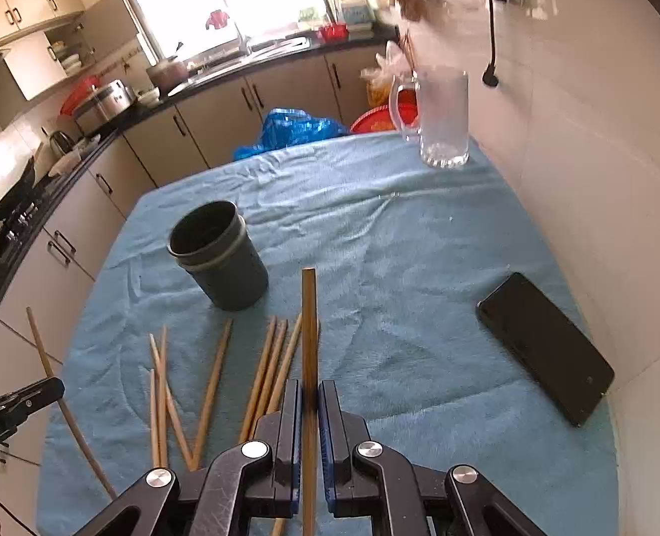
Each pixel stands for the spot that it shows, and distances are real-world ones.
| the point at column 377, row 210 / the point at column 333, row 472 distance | 36cm |
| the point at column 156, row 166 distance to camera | 146cm |
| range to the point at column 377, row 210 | 40cm |
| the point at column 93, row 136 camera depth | 119cm |
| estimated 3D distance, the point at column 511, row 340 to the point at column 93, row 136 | 189cm |
